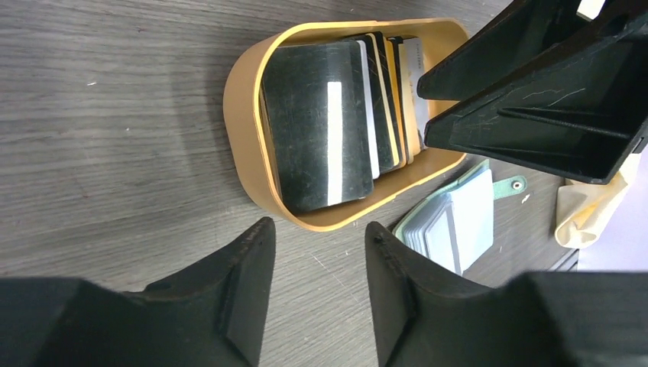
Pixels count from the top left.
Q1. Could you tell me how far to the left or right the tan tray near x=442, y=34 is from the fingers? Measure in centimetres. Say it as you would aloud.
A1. Nine centimetres right.

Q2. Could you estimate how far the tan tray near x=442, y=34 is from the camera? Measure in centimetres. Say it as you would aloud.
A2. Twenty-three centimetres.

